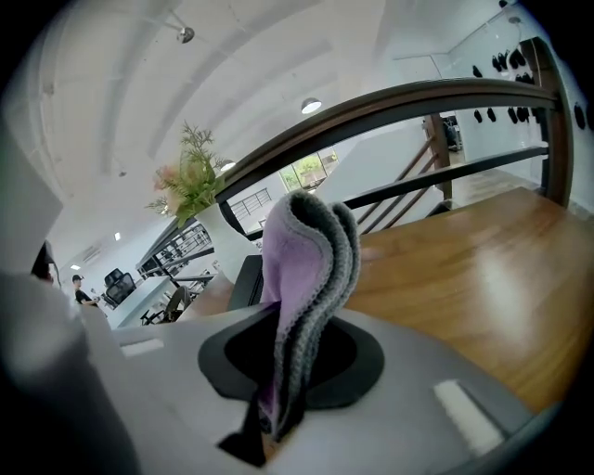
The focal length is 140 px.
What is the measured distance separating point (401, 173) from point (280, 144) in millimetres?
1813

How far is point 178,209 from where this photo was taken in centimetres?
19.8

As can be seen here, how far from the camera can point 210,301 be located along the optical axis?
31.7 centimetres

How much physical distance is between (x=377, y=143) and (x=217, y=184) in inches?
77.98

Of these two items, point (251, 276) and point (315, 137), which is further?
point (315, 137)

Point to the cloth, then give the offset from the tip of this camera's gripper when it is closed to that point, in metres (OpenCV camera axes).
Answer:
[304,268], offset (0.013, -0.035, -0.029)

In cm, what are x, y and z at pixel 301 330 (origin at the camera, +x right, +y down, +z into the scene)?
(0.3, 5.2, 6.8)

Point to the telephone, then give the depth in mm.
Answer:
[245,279], 181 mm

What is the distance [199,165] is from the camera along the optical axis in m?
0.186

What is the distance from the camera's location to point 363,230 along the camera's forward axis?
1813mm

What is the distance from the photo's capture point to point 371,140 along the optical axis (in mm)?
1452

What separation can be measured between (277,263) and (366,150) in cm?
194.0

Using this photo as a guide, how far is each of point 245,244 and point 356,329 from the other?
275 mm

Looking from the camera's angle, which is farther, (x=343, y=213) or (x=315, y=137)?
(x=315, y=137)

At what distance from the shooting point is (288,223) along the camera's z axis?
0.078m

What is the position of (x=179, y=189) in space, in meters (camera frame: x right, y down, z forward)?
(-0.183, -0.073, 0.180)

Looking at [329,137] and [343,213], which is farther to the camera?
[329,137]

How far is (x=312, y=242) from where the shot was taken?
7.5 cm

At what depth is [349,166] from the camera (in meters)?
1.523
